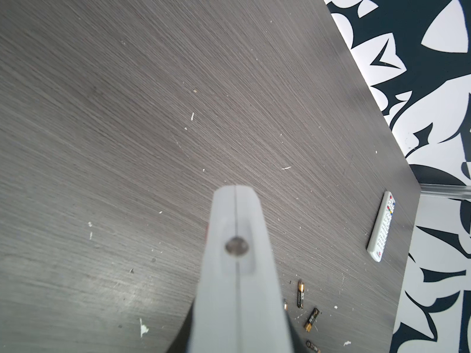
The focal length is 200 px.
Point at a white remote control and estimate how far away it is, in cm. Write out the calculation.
Position in the image: (376, 245)
Opposite edges: (373, 258), (390, 192)
Size in pixels = sqrt((390 - 373)^2 + (258 - 192)^2) = 68 px
Actual size ≈ 18.5 cm
Distance = focal length * actual size / size in pixels = 200 * 18.5 / 68 = 54.4 cm
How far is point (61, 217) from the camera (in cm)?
19.0
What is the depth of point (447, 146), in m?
0.611
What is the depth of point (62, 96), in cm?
18.9
